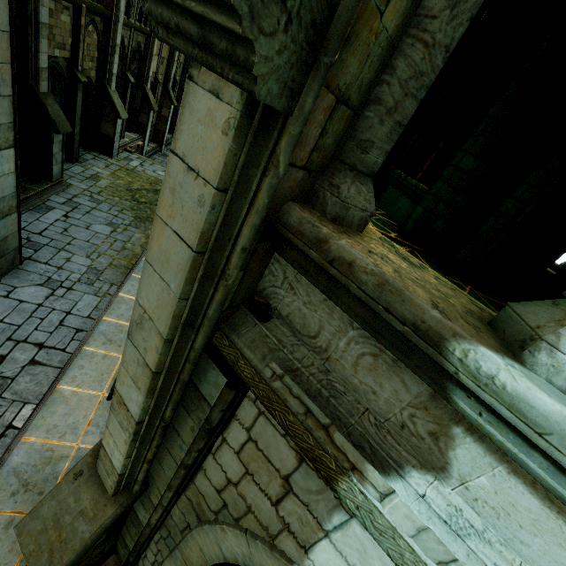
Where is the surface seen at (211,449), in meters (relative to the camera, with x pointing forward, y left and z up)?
(2.45, 0.62, -1.45)

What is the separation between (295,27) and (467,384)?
1.43 meters

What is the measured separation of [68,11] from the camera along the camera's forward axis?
11125mm

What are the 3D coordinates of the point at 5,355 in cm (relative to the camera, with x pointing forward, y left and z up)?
(654, 640, -166)

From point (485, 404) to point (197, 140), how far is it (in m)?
1.68

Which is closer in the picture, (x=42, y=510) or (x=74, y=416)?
(x=42, y=510)

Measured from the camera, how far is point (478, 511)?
4.49 ft

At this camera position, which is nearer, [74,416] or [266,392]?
[266,392]

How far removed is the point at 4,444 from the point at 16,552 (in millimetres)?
1935

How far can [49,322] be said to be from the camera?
298 inches

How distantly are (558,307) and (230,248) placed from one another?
1.50 meters

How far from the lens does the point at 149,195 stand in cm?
1532

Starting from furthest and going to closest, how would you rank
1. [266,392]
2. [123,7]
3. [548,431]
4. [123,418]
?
[123,7]
[123,418]
[266,392]
[548,431]

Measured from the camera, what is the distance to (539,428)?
3.42 feet

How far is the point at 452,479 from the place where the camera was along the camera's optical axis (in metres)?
1.42

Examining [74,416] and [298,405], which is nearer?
[298,405]

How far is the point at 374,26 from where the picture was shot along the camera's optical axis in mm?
1153

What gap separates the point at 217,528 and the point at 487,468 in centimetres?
227

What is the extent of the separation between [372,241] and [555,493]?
1.32m

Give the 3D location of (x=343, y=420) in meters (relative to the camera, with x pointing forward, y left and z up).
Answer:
(1.64, -0.35, -0.80)

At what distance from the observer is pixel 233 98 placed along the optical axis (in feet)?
3.61

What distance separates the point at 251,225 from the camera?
1.36 meters

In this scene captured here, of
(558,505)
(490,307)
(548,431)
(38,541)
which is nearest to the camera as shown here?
(548,431)
